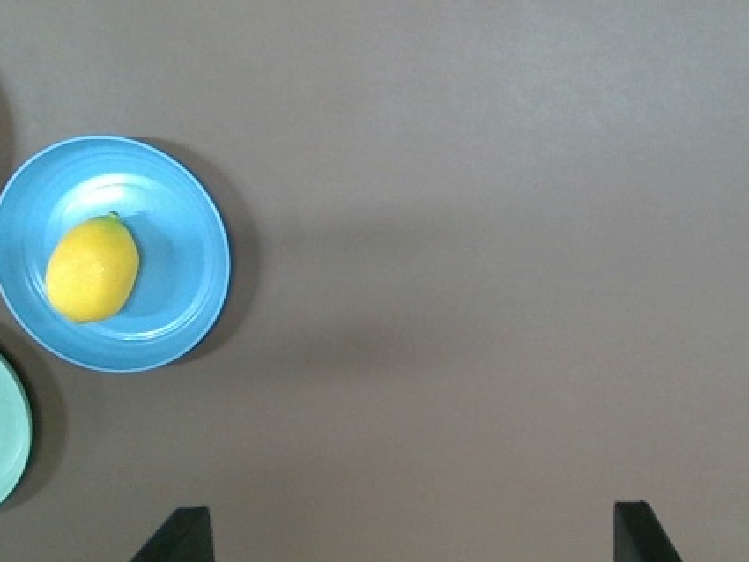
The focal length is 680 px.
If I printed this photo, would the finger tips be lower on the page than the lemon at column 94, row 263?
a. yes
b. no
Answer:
a.
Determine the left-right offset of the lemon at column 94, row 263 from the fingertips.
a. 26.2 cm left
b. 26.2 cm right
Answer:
a.
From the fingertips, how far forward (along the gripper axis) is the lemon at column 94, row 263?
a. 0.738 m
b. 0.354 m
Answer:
b.
